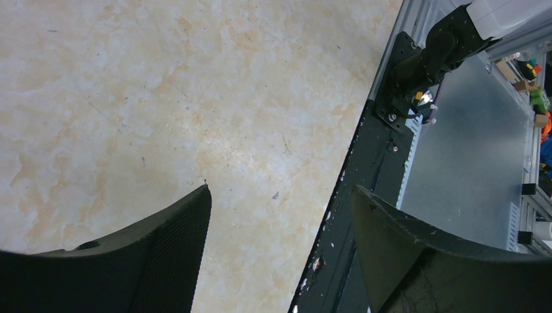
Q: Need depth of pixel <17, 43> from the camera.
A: ~24.7 cm
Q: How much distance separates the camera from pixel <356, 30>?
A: ~47.6 cm
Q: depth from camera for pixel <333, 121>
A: ~42.0 cm
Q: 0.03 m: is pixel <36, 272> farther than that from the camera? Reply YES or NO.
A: YES
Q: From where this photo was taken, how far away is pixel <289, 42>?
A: ~40.0 cm
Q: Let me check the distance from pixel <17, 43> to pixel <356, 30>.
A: ~44.3 cm
